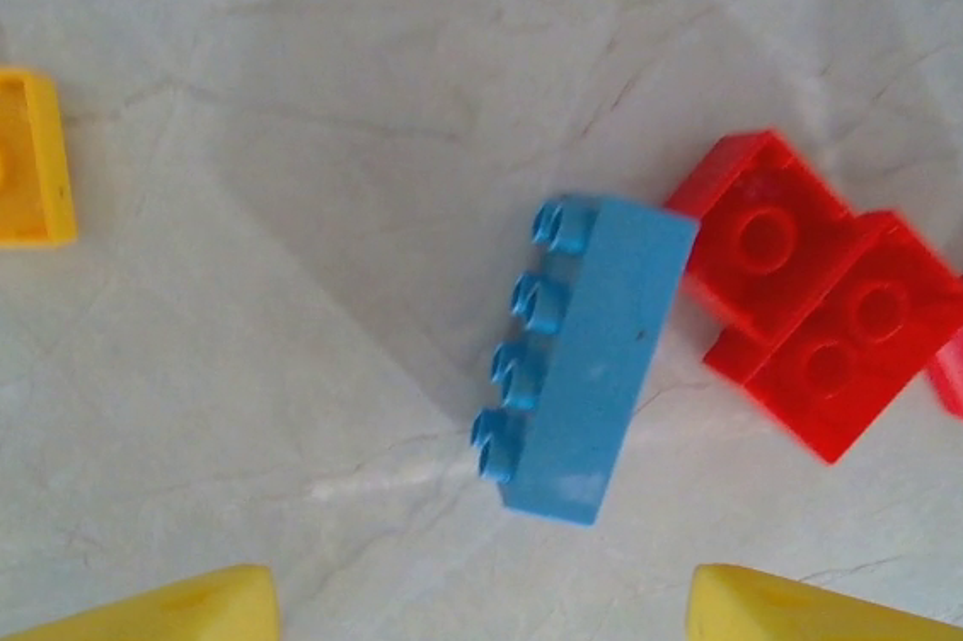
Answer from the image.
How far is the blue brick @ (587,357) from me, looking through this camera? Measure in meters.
0.126 meters
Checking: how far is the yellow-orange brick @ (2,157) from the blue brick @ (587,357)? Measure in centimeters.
11.5 centimeters
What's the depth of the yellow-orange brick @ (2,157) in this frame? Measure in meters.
0.123 meters
